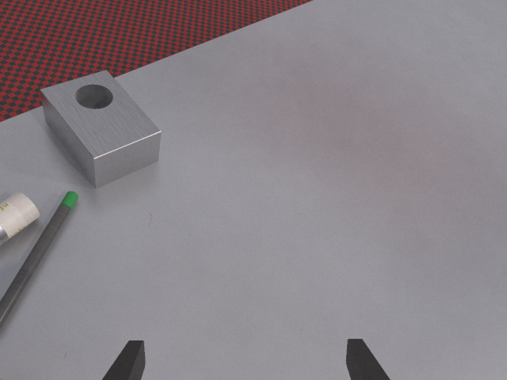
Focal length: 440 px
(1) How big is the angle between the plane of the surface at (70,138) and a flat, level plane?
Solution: 90°
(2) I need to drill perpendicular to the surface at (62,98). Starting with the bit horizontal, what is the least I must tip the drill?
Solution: 90°
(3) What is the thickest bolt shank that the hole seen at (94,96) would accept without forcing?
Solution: 0.027 metres
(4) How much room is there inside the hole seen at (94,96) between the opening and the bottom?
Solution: 0.023 metres
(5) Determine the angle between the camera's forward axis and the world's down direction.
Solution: 40°
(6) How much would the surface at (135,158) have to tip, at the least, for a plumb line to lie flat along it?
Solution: 0°
